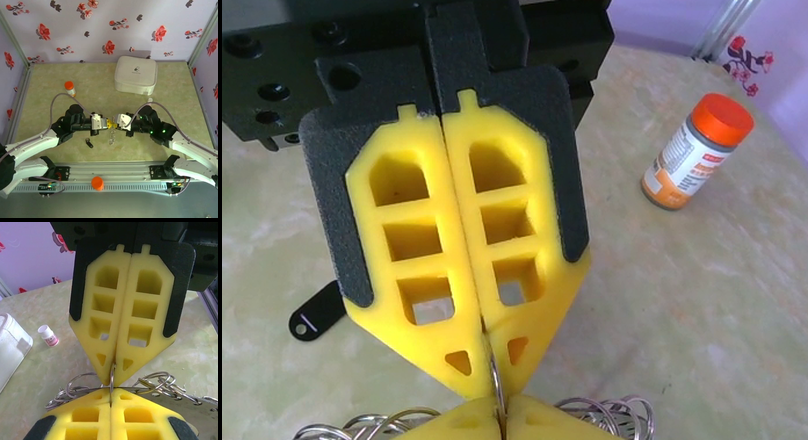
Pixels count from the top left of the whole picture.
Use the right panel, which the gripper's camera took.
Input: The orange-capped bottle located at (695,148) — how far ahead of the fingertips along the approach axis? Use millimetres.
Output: 336 millimeters
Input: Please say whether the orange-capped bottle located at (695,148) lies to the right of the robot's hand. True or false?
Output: true
